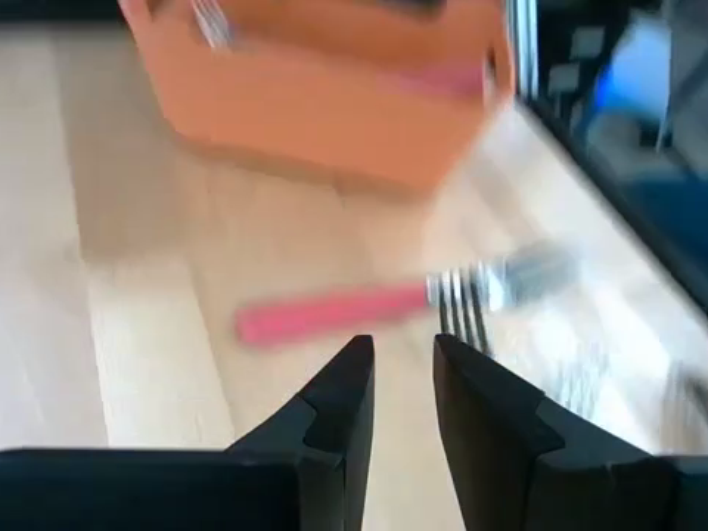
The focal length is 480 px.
> Tell me the along-axis distance from the gripper's tips to the pink-handled utensil at (x=515, y=279). Tell me briefly.
16.6 cm ahead.
> Could you tell me how far to the left or right the pink-handled utensil at (x=515, y=279) is from the fingers? Tell me briefly.
Should be 8.3 cm right.
